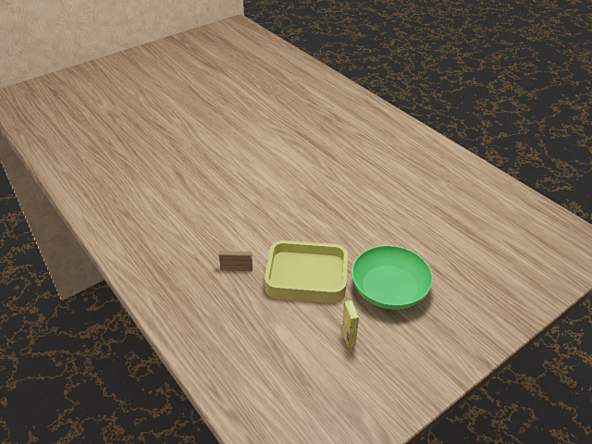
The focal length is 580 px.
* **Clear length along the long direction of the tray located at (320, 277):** 12.4 cm
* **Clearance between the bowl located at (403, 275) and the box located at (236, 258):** 17.4 cm
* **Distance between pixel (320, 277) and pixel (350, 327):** 15.4 cm
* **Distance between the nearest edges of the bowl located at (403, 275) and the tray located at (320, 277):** 0.9 cm
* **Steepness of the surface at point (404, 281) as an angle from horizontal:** 0°
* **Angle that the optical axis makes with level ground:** 43°
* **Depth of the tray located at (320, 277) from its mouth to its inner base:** 2.2 cm
